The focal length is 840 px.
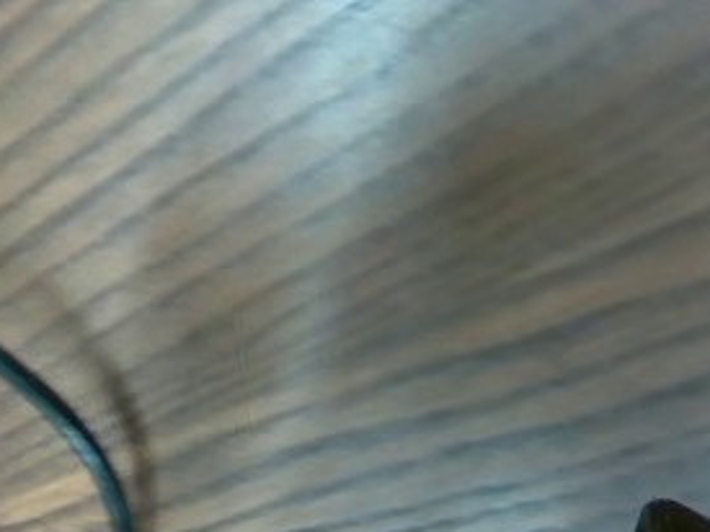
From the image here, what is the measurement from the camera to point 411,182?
0.530 ft

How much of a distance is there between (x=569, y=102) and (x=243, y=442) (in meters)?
0.094

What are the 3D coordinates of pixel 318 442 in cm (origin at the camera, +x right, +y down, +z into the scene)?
(-0.8, 3.7, 17.7)

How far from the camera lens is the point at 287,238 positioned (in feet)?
0.550

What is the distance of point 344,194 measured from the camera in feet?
0.538

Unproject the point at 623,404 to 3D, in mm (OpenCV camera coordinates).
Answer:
(49, 26, 166)

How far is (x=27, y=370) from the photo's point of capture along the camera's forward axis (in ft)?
0.598

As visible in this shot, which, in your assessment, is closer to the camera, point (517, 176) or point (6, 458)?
point (517, 176)

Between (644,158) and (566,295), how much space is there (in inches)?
1.10

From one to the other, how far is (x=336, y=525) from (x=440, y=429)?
0.103 feet

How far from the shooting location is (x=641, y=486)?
0.556ft

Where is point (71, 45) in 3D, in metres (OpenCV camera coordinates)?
(-0.058, -0.045, 0.164)

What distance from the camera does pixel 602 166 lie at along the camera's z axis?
157 millimetres

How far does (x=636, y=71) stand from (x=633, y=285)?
0.038 metres

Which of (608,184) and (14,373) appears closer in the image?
(608,184)

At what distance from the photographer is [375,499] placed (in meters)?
0.178

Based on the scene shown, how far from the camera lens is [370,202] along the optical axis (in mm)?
164

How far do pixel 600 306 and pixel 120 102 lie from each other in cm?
10.1

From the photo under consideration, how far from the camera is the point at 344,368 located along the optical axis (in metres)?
0.172
